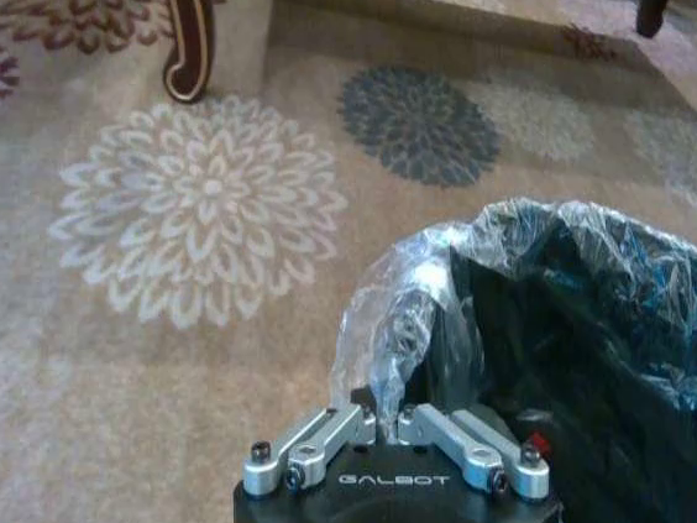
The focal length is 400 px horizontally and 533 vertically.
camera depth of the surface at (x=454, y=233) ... 22.1 cm
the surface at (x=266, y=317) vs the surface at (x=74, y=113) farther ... the surface at (x=74, y=113)
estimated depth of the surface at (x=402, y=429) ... 16.2 cm
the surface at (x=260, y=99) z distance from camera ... 83.2 cm
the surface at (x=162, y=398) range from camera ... 47.3 cm
